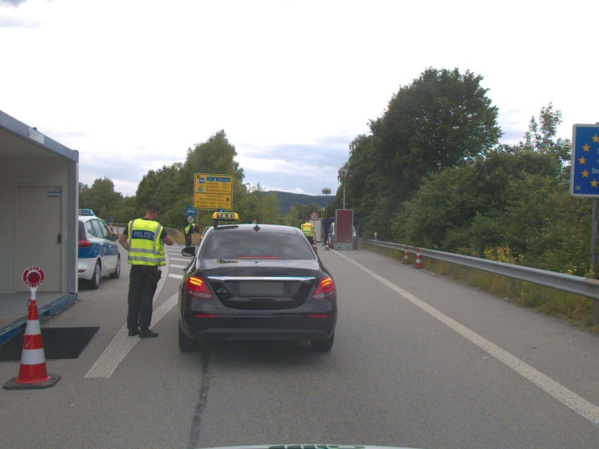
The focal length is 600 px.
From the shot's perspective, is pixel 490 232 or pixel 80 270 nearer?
pixel 80 270

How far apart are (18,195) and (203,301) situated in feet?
23.3

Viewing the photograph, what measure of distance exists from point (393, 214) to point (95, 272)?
32722 millimetres

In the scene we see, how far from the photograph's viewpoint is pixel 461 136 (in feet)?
136

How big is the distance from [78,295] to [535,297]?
30.0 ft

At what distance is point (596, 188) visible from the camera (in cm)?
1320

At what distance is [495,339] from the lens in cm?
836

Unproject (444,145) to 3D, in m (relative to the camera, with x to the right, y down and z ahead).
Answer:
(9.68, -5.05, 40.70)

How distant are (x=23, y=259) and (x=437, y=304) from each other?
8.15 m

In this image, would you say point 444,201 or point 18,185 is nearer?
point 18,185

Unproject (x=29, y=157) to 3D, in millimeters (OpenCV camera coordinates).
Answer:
(-5077, -1204, 11227)

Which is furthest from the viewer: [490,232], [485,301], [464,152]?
[464,152]

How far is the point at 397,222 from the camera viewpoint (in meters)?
37.4

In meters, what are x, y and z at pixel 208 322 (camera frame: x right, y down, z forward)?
(-0.93, 0.95, 6.16)

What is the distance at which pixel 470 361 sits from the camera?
689 cm

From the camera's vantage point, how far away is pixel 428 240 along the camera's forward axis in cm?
2383

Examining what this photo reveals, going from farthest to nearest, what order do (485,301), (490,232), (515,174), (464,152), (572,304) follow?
(464,152), (515,174), (490,232), (485,301), (572,304)

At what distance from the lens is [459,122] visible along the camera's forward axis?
4117 centimetres

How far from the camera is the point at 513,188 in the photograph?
23.2 m

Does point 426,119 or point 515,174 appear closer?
point 515,174

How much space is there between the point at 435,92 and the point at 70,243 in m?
33.9

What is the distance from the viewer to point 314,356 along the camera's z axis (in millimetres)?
6284

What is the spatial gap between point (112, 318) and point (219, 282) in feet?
13.3
